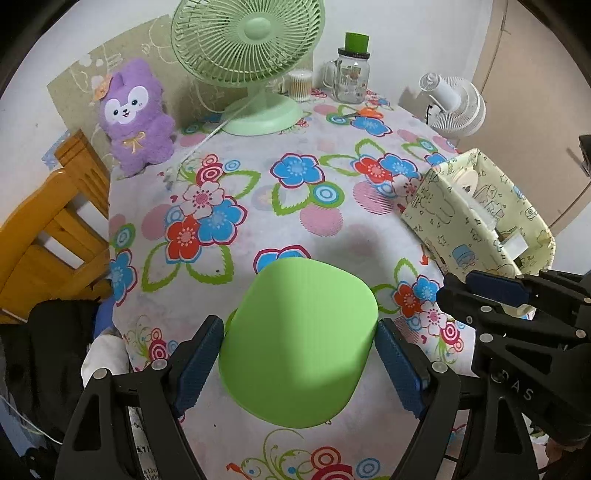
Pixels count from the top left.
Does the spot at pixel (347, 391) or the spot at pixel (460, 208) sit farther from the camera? spot at pixel (460, 208)
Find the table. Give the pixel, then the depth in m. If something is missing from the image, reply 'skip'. (258, 229), 0.279 m
